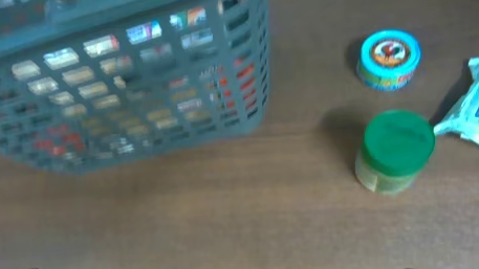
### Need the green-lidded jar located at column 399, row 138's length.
In real life, the green-lidded jar located at column 399, row 138 is about 3.7 in long.

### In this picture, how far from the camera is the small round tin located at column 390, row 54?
Measured from the camera, the small round tin located at column 390, row 54 is 17.2 in away.

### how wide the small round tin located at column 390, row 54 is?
The real width of the small round tin located at column 390, row 54 is roughly 2.7 in.

